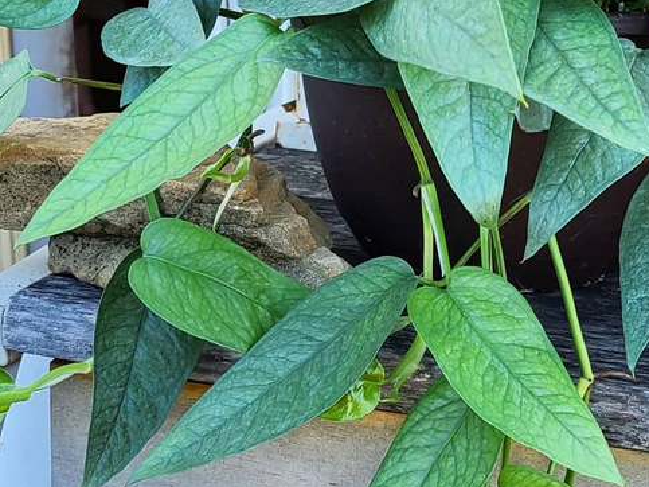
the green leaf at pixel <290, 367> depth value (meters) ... 0.83
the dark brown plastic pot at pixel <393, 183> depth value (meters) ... 1.00
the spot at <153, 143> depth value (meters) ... 0.79
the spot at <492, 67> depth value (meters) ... 0.73
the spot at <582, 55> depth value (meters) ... 0.80
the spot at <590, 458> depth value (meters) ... 0.77
